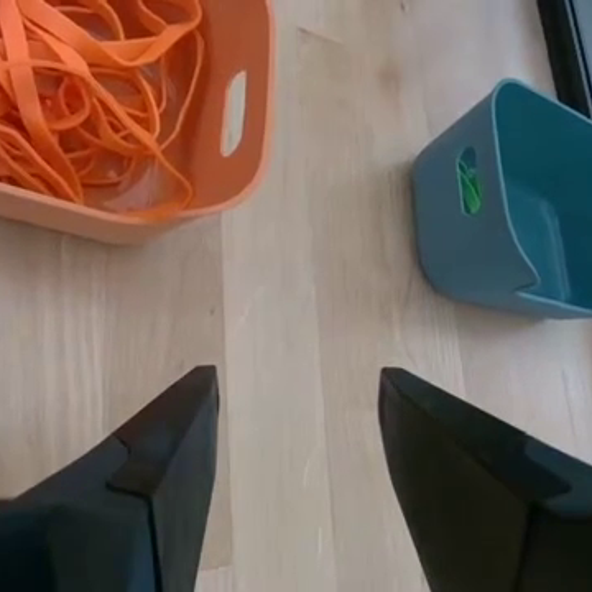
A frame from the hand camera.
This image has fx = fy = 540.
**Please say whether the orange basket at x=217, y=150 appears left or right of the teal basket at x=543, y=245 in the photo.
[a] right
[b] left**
b

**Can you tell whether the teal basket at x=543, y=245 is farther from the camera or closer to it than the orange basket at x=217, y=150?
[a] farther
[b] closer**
a

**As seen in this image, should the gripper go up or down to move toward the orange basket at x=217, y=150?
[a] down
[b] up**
b

